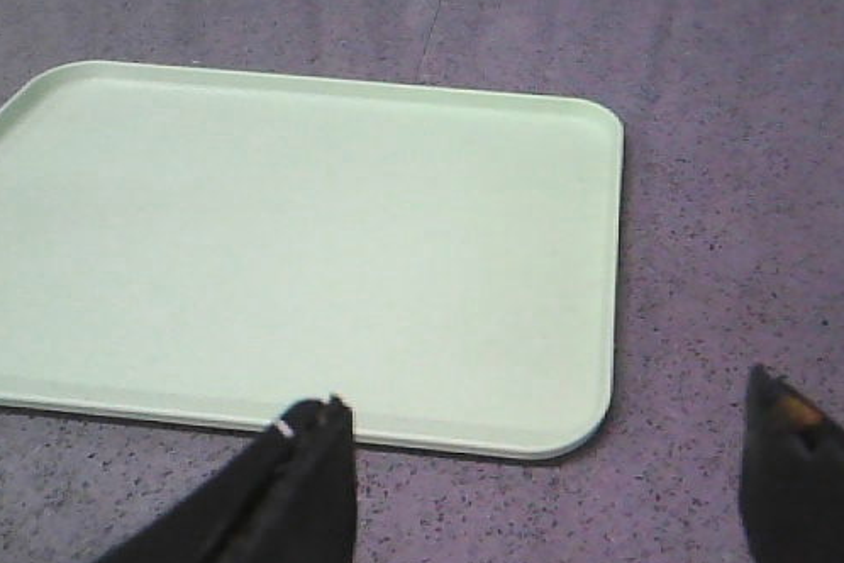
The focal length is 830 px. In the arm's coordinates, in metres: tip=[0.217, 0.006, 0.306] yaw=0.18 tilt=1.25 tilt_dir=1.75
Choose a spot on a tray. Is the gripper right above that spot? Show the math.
Tray: pixel (224, 245)
Spot straight below the gripper: below the picture
Gap right in the picture ≈ -0.166 m
Gap up in the picture ≈ 0.261 m
Picture right, in the arm's axes = (cos(yaw), sin(yaw)) = (cos(0.18), sin(0.18)) = (0.984, 0.179)
Picture up, in the arm's axes = (-sin(yaw), cos(yaw)) = (-0.179, 0.984)
Move = gap right × picture right + gap up × picture up = -0.166 × (0.984, 0.179) + 0.261 × (-0.179, 0.984) = (-0.210, 0.227) m
Goal = tip + move = (0.217, 0.006) + (-0.210, 0.227) = (0.007, 0.233) m
Distance to move = √((-0.210)² + 0.227²) = 0.309 m
Lined up (within 0.02 m)? 0.309 ≥ 0.02, so no
